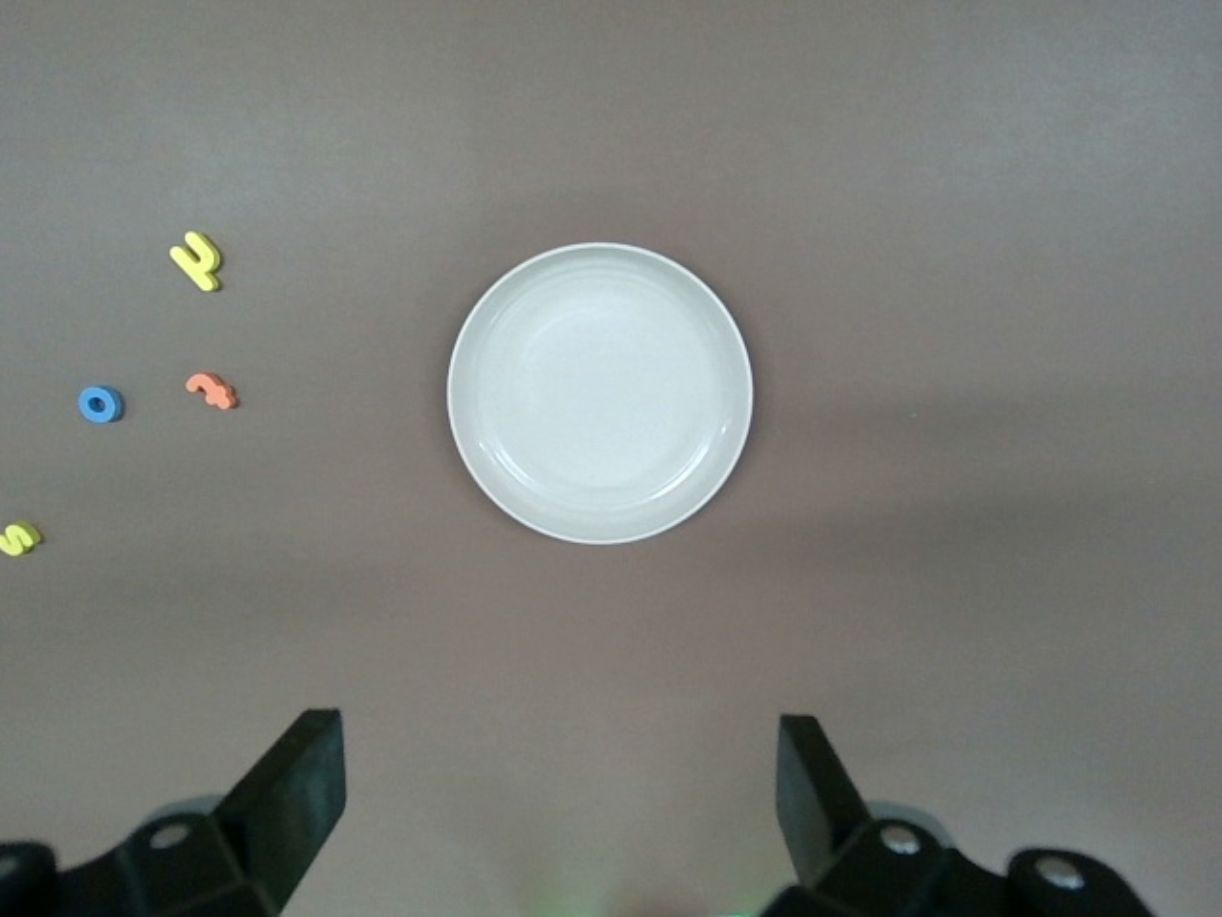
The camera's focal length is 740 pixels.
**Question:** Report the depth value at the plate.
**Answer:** 19.6 inches

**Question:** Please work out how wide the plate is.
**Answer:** 7.8 inches

